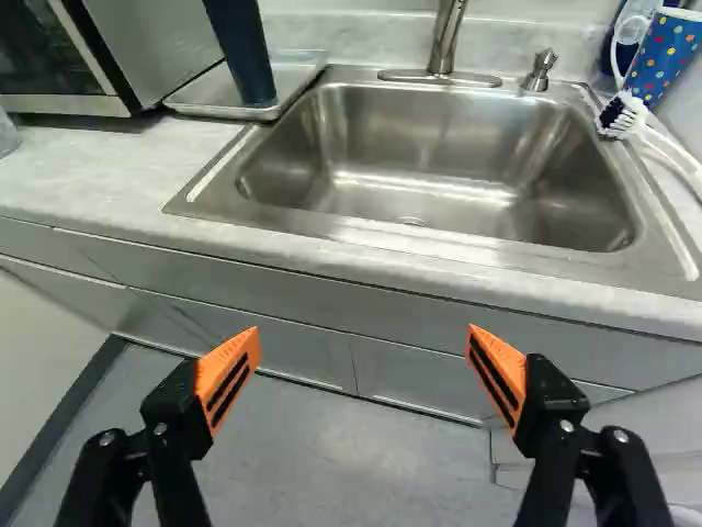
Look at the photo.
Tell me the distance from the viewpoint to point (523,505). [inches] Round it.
3 inches
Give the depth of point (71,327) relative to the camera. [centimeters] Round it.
94 centimeters
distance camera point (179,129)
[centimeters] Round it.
46 centimeters
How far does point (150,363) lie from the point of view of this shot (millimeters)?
1056 millimeters
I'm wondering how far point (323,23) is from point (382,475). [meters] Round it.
1.28 meters
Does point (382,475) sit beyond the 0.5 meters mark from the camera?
yes
